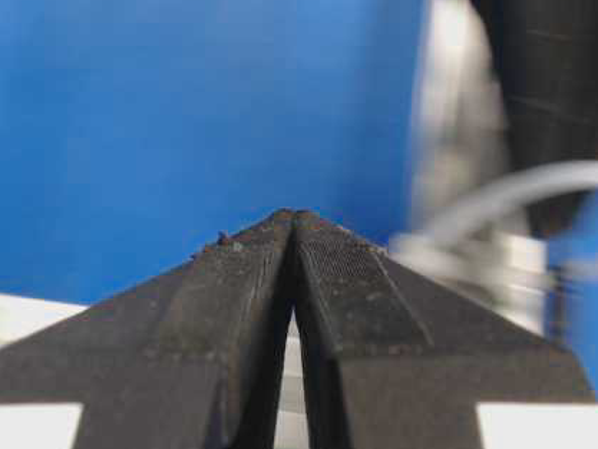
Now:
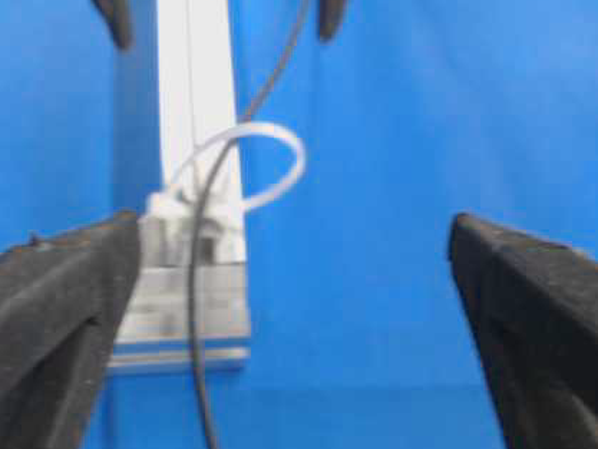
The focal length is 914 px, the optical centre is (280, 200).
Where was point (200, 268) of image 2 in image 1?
hidden
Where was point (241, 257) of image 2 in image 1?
hidden
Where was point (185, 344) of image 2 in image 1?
out of view
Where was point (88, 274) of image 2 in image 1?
on the gripper
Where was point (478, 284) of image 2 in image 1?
on the gripper
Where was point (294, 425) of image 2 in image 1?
out of view
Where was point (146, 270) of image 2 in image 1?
hidden
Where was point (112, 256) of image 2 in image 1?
on the gripper
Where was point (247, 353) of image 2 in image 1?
out of view
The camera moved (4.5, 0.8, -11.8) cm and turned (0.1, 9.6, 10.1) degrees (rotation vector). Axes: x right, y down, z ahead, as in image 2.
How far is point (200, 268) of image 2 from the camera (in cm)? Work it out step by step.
In image 1: hidden, so can't triangulate
Depth by eye ≈ 33.6 cm
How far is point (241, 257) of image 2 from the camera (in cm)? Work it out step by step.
In image 1: hidden, so can't triangulate
Depth by eye ≈ 34.2 cm
